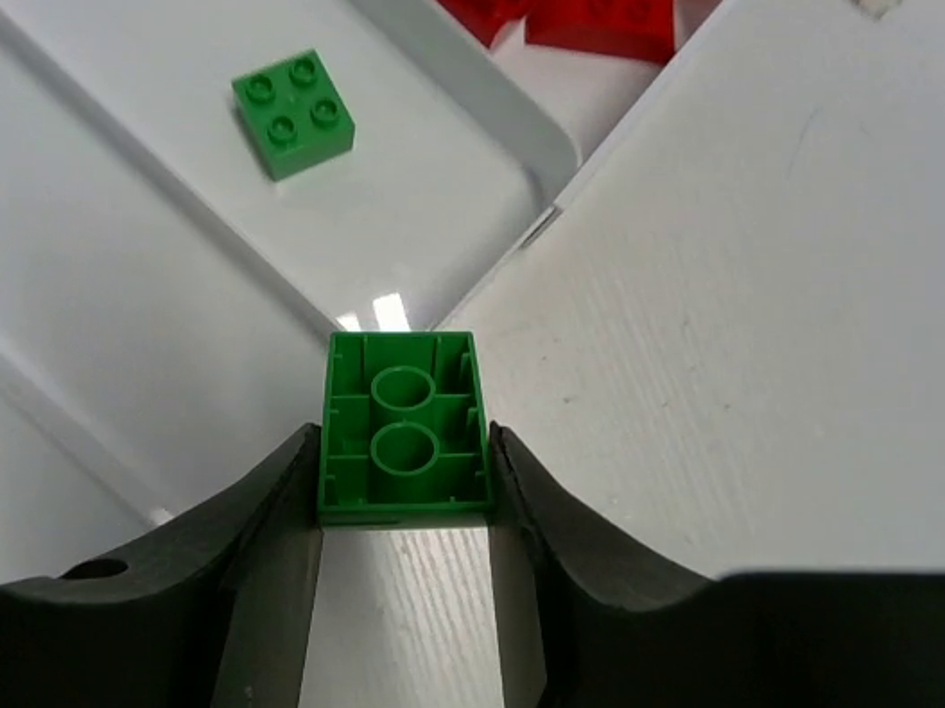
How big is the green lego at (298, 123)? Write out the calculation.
True span ≈ 3.5 cm
Opposite edges: (273, 64), (316, 163)
Apparent span = √((316 − 273)² + (163 − 64)²) = 108 px
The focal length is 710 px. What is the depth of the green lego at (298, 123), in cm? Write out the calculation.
Depth = focal length × true span / apparent span = 710 × 3.5 / 108 = 23.0 cm
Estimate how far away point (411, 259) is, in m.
0.26
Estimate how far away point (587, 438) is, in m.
0.27
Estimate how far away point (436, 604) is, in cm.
24.8
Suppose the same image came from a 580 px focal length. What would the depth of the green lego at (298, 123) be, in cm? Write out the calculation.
Depth = focal length × true span / apparent span = 580 × 3.5 / 108 = 18.8 cm
